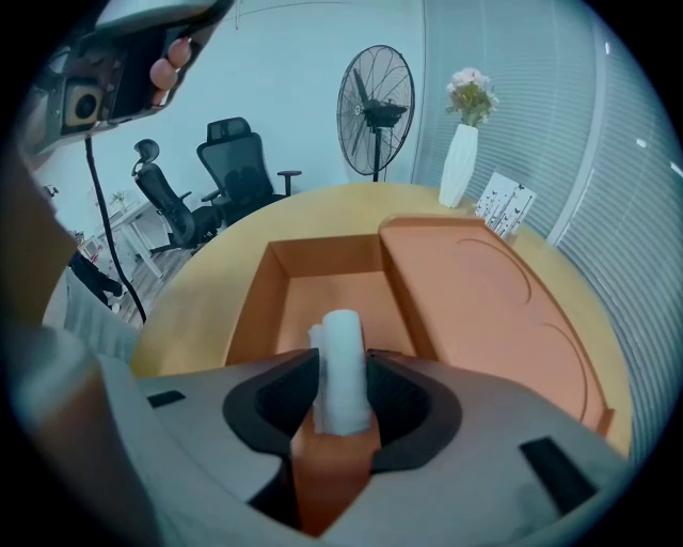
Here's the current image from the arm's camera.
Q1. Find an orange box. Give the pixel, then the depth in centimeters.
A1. x=320, y=282, 19.5 centimetres

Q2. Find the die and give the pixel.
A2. I don't see a die.

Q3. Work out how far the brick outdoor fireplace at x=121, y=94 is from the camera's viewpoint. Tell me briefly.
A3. I don't see the brick outdoor fireplace anywhere in the frame.

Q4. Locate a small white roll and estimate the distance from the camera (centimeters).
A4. x=343, y=362, 10.4 centimetres

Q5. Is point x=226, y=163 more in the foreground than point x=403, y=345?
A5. no

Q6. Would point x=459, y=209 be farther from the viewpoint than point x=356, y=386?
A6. yes

